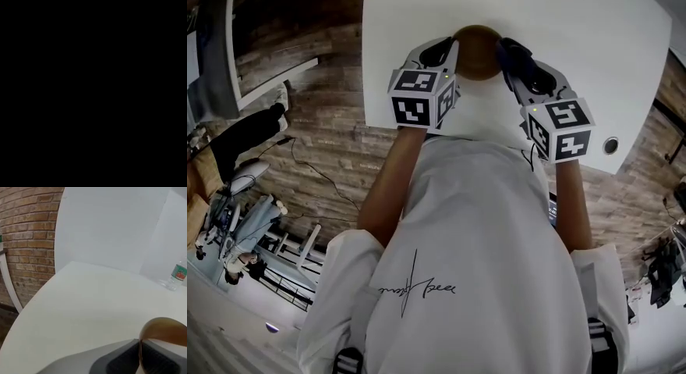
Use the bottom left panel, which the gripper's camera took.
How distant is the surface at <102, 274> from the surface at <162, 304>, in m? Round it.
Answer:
0.24
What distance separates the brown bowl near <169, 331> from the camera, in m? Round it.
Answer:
0.08
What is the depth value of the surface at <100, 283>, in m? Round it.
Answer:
0.28
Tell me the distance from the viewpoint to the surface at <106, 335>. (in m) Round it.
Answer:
0.14
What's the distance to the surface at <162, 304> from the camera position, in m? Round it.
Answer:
0.20
